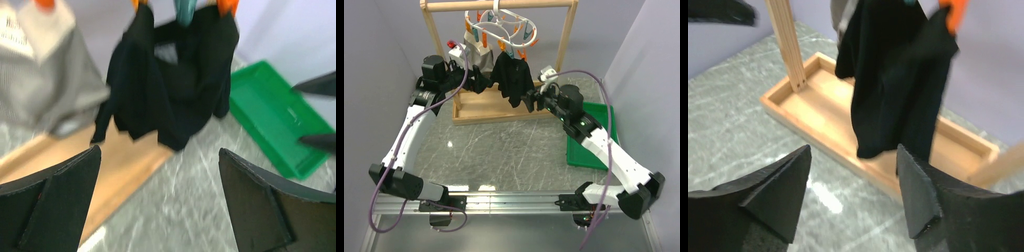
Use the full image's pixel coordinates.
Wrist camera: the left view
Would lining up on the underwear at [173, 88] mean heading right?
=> yes
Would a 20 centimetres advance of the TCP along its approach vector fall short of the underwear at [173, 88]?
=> no
